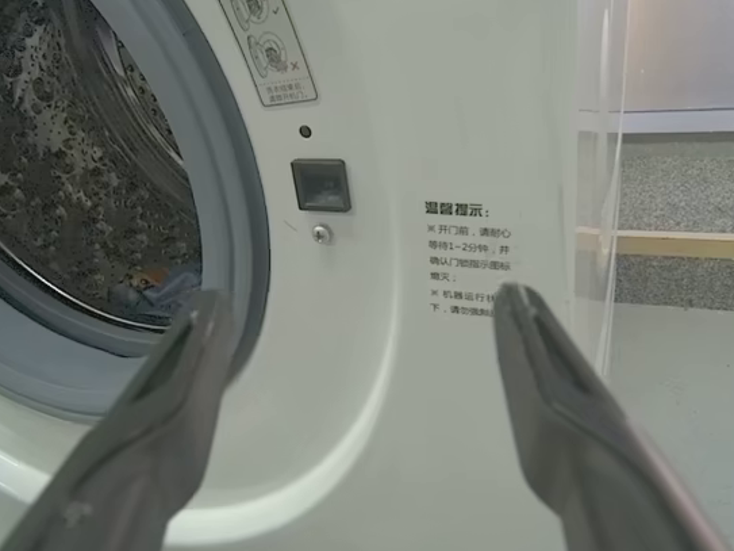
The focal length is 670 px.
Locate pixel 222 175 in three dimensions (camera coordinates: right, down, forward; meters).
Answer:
(-0.060, -0.041, 0.272)

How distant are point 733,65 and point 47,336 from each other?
105.5 cm

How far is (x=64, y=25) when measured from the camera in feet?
2.076

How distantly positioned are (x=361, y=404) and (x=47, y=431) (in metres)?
0.256

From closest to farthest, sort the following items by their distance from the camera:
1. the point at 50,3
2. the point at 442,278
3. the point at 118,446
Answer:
the point at 118,446 < the point at 442,278 < the point at 50,3

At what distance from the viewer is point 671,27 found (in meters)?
1.027

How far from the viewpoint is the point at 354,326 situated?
0.293 metres

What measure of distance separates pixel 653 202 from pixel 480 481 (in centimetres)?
76.7

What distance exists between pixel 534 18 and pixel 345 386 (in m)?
0.189

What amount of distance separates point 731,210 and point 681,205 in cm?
6.3

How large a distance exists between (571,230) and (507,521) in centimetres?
14.7

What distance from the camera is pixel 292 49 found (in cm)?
23.1

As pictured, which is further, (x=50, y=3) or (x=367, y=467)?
(x=50, y=3)

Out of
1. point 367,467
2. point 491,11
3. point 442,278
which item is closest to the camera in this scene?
point 491,11

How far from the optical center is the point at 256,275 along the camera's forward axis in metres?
0.301

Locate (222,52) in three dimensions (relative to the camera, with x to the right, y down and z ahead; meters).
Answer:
(-0.055, -0.085, 0.245)

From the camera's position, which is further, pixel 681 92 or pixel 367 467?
pixel 681 92

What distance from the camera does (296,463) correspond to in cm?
36.0

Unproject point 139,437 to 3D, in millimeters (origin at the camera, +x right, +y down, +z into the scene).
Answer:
(-26, 19, 79)

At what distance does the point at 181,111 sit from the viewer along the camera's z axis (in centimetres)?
25.9

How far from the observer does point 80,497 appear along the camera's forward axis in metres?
0.071

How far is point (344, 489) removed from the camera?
328mm

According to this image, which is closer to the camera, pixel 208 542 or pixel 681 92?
pixel 208 542
